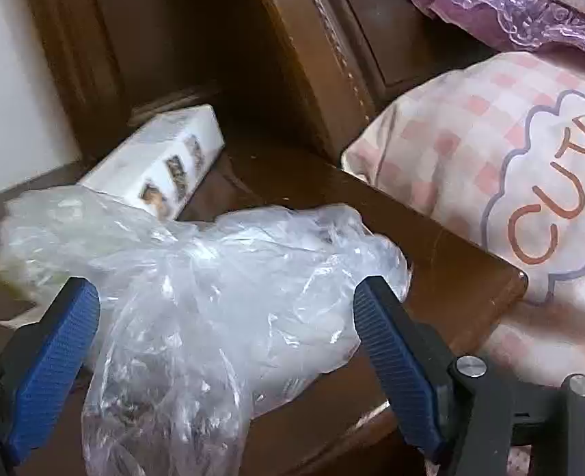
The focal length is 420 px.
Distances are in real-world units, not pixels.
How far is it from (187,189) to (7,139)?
26.4cm

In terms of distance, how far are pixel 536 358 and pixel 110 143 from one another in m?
0.428

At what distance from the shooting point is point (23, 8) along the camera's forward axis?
1.068 ft

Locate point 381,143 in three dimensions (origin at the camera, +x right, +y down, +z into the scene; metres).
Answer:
(0.068, -0.068, 0.305)

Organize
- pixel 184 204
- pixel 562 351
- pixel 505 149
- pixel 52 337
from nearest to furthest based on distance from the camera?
1. pixel 52 337
2. pixel 562 351
3. pixel 505 149
4. pixel 184 204

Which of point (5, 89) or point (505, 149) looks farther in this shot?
point (5, 89)

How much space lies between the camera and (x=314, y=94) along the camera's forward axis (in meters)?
0.311

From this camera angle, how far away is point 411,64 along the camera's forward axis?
0.342 meters

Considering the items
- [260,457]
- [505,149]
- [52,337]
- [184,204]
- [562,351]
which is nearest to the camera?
[52,337]

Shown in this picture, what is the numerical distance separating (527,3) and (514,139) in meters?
0.155

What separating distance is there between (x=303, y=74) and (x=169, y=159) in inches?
4.82

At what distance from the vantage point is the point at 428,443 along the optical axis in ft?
0.228

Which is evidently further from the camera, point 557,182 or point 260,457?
point 557,182

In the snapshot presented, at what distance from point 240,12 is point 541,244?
30.5 centimetres

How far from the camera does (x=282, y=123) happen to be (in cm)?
36.2

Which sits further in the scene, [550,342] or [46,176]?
[46,176]

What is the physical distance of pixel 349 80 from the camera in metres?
0.319

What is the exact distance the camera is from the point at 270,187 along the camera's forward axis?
11.77 inches

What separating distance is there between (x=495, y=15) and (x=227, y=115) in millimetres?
301

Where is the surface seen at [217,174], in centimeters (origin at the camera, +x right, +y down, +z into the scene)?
(-6.0, -5.1, 33.0)

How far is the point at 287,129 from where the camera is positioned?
0.362 meters

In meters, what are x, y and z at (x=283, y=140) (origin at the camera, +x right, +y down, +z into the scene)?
(-0.007, -0.086, 0.364)

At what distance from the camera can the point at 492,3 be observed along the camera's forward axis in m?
0.288
